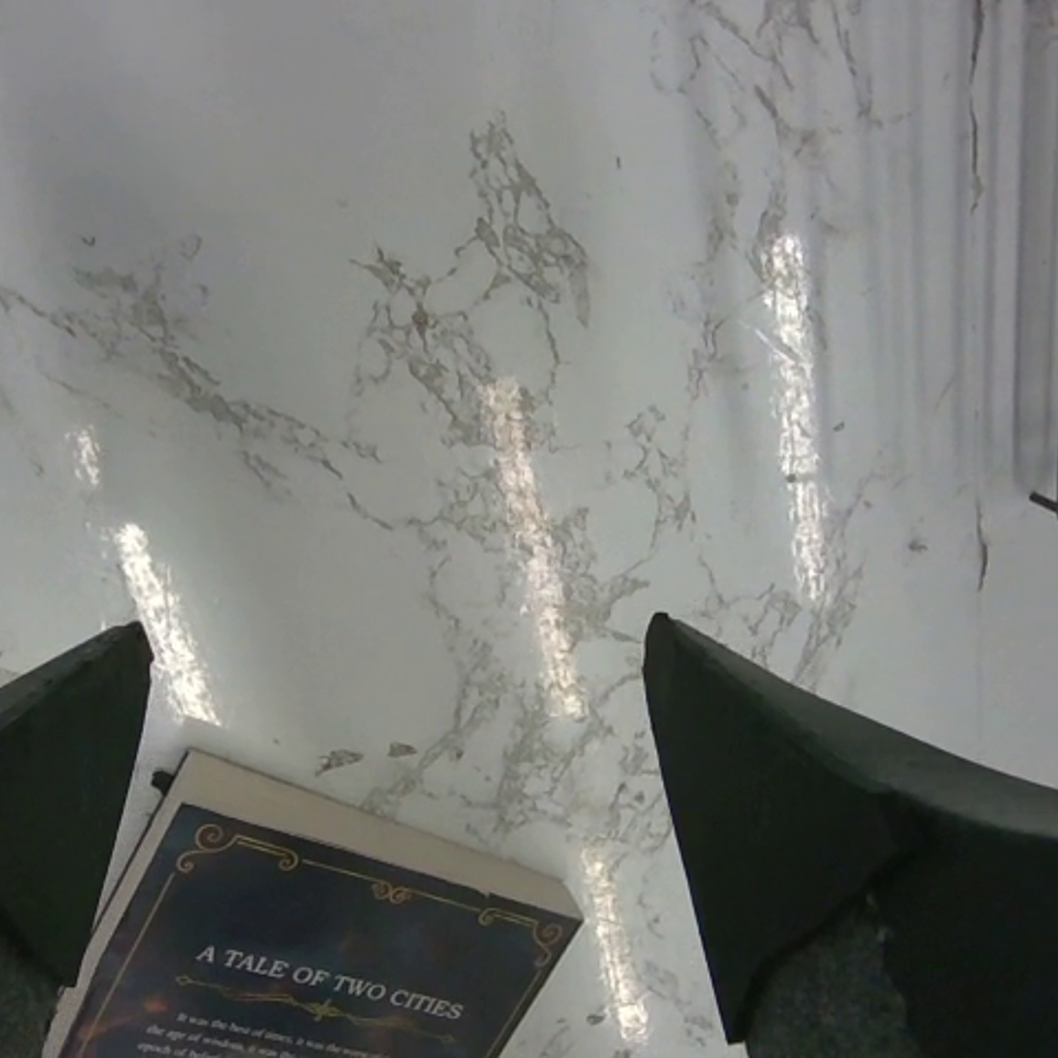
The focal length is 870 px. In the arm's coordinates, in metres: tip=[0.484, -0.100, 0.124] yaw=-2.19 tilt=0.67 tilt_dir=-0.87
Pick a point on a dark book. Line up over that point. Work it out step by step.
Dark book: pixel (285, 924)
Spot straight below the gripper: (324, 512)
Error right in the image ≈ -0.017 m
Error up in the image ≈ -0.124 m
Image right, in the arm's axes = (cos(yaw), sin(yaw)) = (cos(-2.19), sin(-2.19)) = (-0.580, -0.814)
Image up, in the arm's axes = (-sin(yaw), cos(yaw)) = (0.814, -0.580)
Move = error right × image right + error up × image up = -0.017 × (-0.580, -0.814) + (-0.124) × (0.814, -0.580) = (-0.091, 0.086) m
New position = tip + move = (0.484, -0.100) + (-0.091, 0.086) = (0.393, -0.014) m
Distance to move = √((-0.091)² + 0.086²) = 0.125 m
Lined up before moving (within 0.02 m)? 0.125 ≥ 0.02, so no
